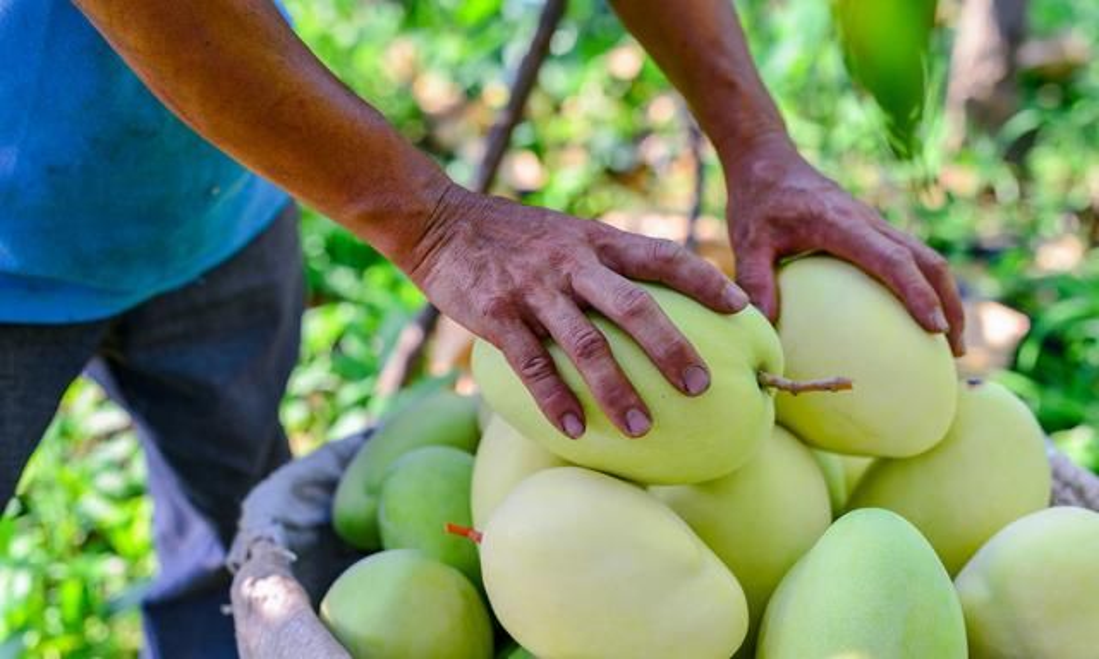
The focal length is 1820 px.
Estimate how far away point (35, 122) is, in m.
1.161
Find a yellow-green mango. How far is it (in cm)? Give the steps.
Pixel: (675, 412)
Endpoints: (497, 412), (782, 368)
Size in pixels = √((782 - 497)² + (412 - 368)²) = 288 px
Real size ≈ 16.1 cm
Depth = focal length · real size / size in pixels = 1820 · 16.1 / 288 = 101.7 cm
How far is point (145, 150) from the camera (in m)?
1.214
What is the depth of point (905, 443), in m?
1.120
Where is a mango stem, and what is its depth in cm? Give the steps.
Pixel: (802, 383)
Endpoints: (756, 380), (854, 386)
Size in pixels = √((854 - 756)² + (386 - 380)²) = 98 px
Real size ≈ 5.6 cm
Depth = focal length · real size / size in pixels = 1820 · 5.6 / 98 = 104.0 cm
